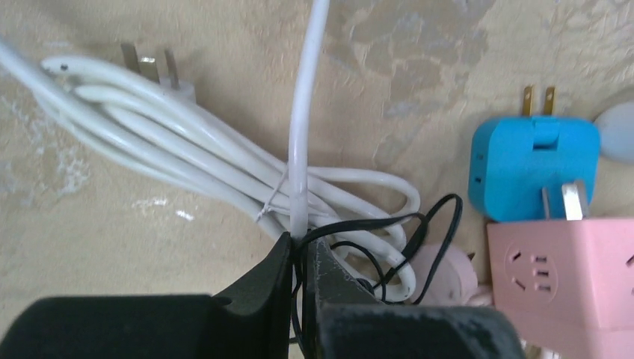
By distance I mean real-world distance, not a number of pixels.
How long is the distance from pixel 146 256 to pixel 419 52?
0.181 m

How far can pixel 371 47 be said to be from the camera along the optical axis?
165 mm

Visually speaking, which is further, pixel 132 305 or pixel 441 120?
pixel 441 120

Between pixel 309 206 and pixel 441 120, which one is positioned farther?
pixel 441 120

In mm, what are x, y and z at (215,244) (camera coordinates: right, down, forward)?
(-58, 34, 174)

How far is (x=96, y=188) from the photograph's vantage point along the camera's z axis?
0.532 feet

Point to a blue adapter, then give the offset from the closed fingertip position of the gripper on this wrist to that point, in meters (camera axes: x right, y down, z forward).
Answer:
(531, 172), offset (0.119, -0.029, 0.021)

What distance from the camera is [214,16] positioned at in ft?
0.507

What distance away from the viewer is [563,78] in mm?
179

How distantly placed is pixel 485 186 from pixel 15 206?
240mm

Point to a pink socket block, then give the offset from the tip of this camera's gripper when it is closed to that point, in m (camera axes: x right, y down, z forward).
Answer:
[569, 277], offset (0.111, 0.015, -0.016)

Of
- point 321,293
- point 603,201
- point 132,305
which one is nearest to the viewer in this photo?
point 132,305

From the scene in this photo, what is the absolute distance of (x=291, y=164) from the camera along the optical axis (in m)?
0.136

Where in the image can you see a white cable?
[303,134]

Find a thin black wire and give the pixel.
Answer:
(374, 221)

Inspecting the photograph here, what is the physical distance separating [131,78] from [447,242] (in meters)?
0.164

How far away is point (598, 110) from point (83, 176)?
285 mm

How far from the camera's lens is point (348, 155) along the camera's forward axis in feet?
0.569

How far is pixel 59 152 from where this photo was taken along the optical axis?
0.516 ft

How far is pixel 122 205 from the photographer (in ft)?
0.541

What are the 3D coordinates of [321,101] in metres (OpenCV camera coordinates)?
(0.000, -0.042, 0.167)
